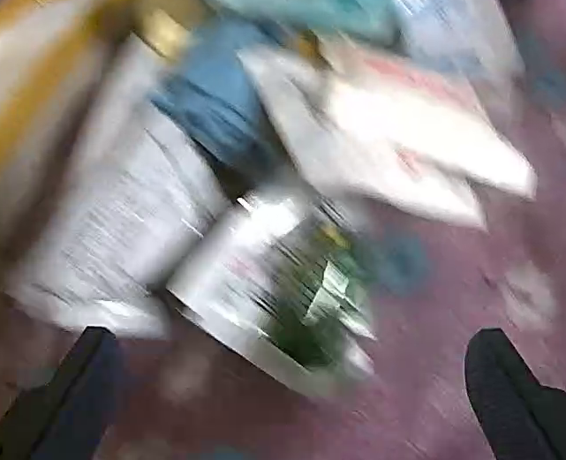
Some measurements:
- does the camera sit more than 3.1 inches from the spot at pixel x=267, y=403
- yes
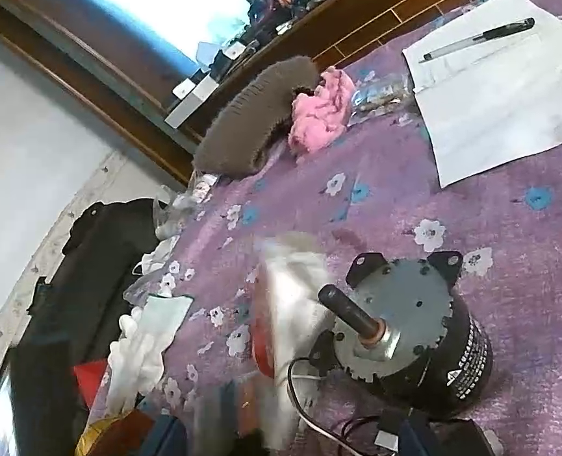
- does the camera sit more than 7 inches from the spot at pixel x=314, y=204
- yes
